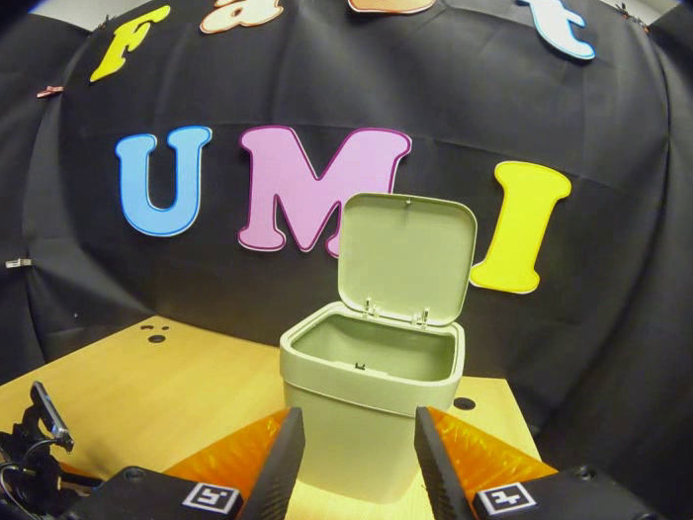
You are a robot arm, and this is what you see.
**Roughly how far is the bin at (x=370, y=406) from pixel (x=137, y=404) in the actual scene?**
That's roughly 528 mm.

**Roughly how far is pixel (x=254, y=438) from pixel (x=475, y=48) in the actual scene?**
That's roughly 732 mm.

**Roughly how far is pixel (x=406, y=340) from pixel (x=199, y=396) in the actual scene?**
That's roughly 455 mm.

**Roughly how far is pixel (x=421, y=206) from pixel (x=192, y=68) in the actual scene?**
That's roughly 669 mm.

